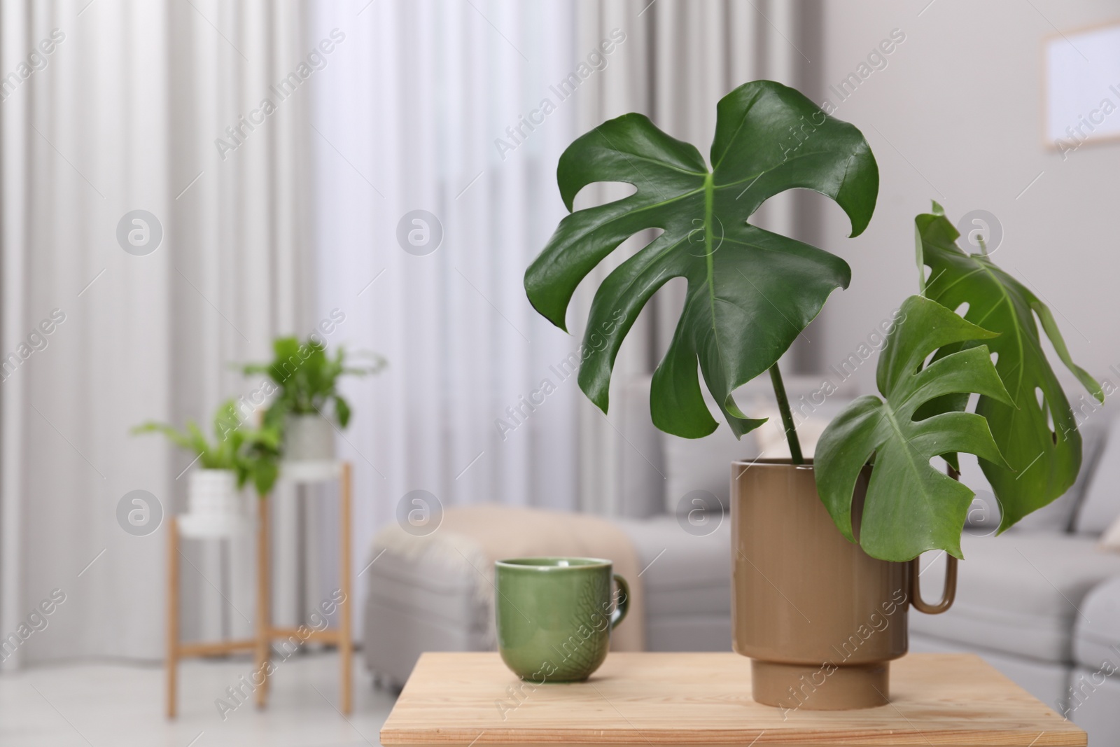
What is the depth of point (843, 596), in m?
1.905
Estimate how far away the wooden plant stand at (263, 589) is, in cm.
380.8
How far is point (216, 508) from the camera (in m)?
3.685
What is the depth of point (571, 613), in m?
1.973
